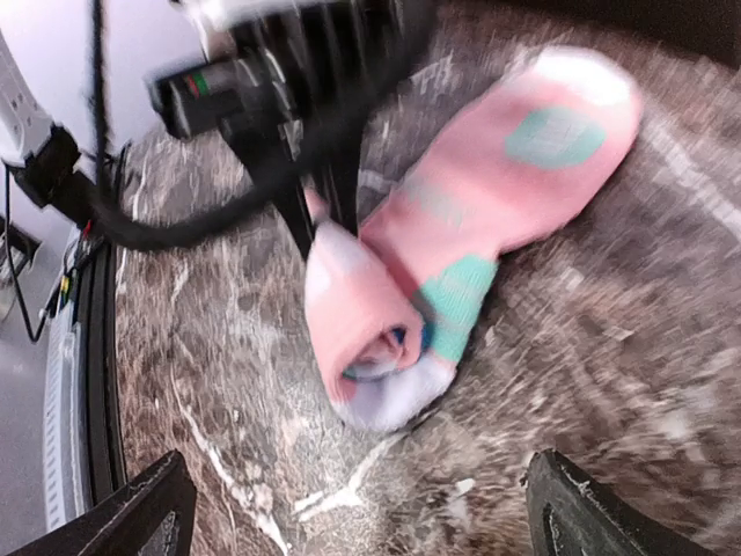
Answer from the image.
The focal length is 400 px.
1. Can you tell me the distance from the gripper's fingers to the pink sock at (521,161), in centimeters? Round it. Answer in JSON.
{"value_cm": 15}
